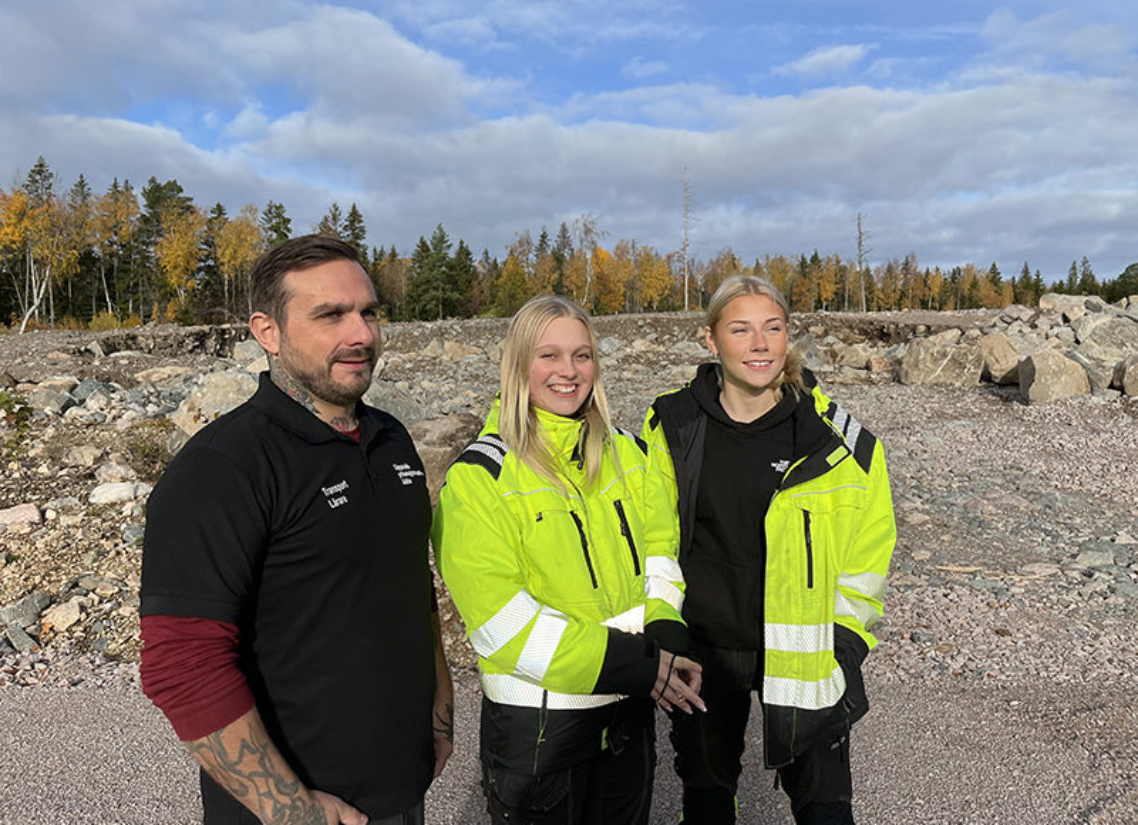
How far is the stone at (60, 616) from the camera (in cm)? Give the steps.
Opposite edges: (46, 627), (79, 602)
True span ≈ 34.2 cm
Span in the image = √((79 − 46)² + (627 − 602)²) = 41 px
Focal length ≈ 790 px
Distance from the camera = focal length × true span ÷ span in the image = 790 × 34.2 ÷ 41 = 659.0 cm
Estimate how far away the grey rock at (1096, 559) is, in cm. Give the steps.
Opposite edges: (1075, 559), (1114, 559)
True span ≈ 38.1 cm
Span in the image = 1114 − 1075 = 39 px
Distance from the camera = focal length × true span ÷ span in the image = 790 × 38.1 ÷ 39 = 771.8 cm
